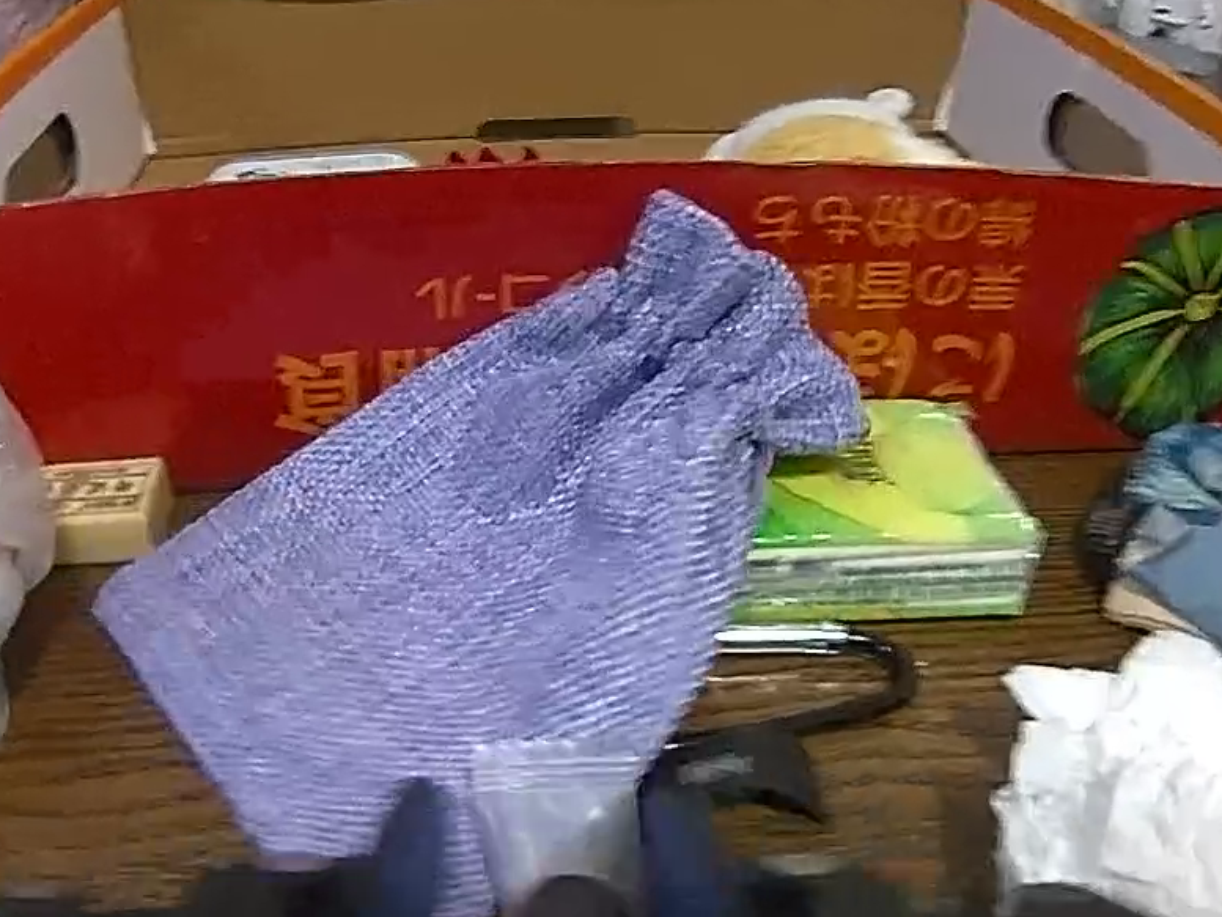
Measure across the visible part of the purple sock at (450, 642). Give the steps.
Actual size: about 13.0 cm
Endpoints: (225, 801), (843, 365)
Size in pixels = sqrt((843 - 225)^2 + (801 - 365)^2) = 756 px
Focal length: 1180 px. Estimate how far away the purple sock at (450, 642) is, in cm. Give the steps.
Distance = focal length * actual size / size in pixels = 1180 * 13.0 / 756 = 20.3 cm
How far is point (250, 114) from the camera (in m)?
0.410
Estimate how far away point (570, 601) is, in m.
0.190
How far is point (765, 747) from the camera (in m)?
0.184
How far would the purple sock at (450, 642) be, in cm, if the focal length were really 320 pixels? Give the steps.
Distance = focal length * actual size / size in pixels = 320 * 13.0 / 756 = 5.5 cm
